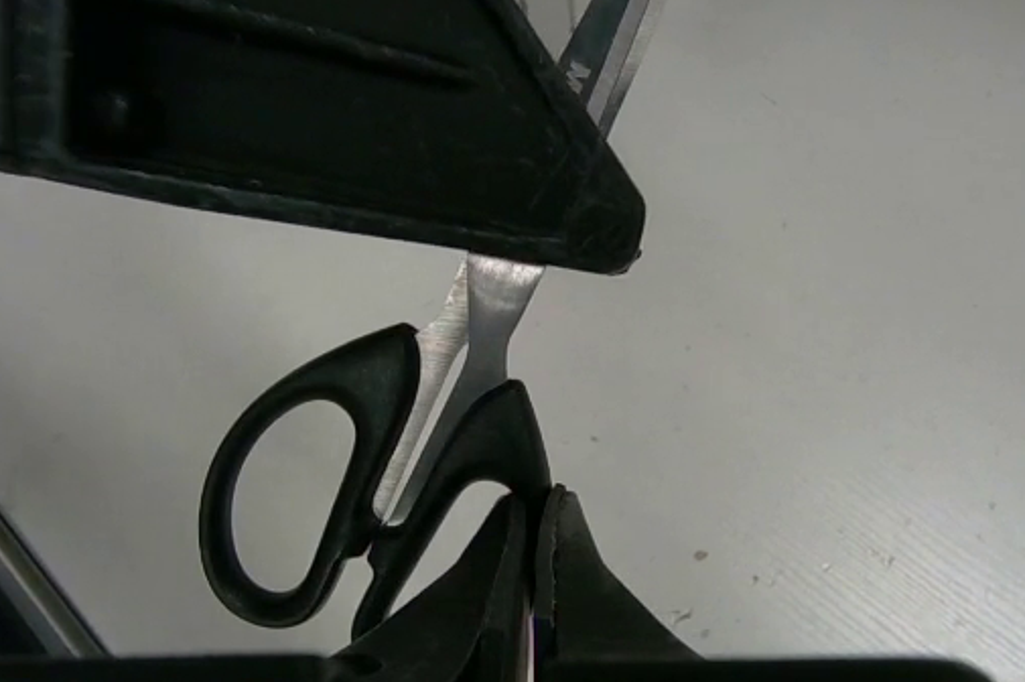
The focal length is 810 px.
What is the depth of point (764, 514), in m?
0.35
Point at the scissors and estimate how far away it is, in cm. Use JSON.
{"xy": [384, 380], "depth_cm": 14.1}
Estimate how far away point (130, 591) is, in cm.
35.8
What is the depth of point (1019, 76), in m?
0.42
